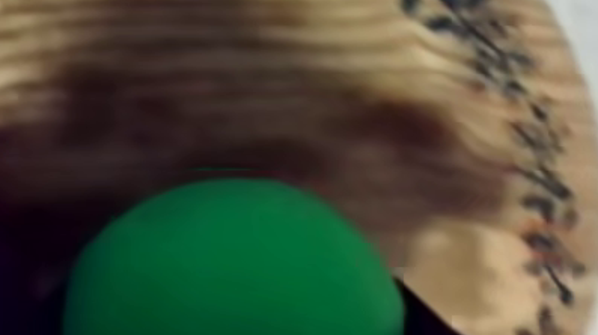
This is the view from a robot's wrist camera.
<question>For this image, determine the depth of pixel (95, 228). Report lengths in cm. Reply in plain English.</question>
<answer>The depth is 14.6 cm.</answer>
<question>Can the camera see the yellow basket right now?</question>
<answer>no</answer>
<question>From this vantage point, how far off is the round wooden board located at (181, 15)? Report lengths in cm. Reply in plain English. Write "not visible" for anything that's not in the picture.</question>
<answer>Around 13.1 cm.</answer>
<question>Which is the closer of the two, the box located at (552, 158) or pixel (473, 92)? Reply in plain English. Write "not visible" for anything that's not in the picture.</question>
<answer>not visible</answer>
